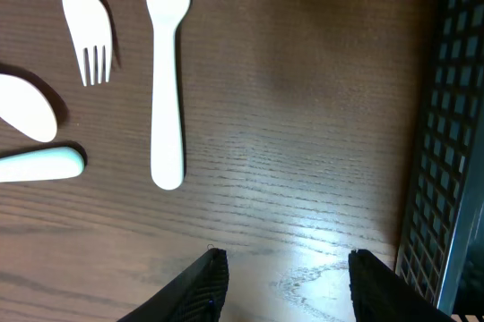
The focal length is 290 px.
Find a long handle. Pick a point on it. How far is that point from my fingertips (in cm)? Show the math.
Where the fingertips would meet: at (281, 264), depth ≈ 9.5 cm
Long handle: at (168, 174), depth ≈ 19.9 cm
Ahead = object depth - fingertip depth = 19.9 - 9.5 = 10.4 cm
Right of the fingertips ≈ -7.9 cm
Down from the fingertips ≈ -2.5 cm
Total distance = sqrt(ahead^2 + right^2 + down^2) = sqrt(10.4^2 + (-7.9)^2 + (-2.5)^2) = 13.3 cm
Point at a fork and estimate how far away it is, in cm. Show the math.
Pixel: (96, 38)
Opposite edges: (74, 43), (111, 34)
Size in the image = sqrt((111 - 74)^2 + (43 - 34)^2) = 38 px
Real size ≈ 2.4 cm
Depth = focal length * real size / size in the image = 290 * 2.4 / 38 = 18.3 cm
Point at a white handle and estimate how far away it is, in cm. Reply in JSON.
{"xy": [54, 164], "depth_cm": 19.8}
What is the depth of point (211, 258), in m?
0.084
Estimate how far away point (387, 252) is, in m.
0.218
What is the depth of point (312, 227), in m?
0.214
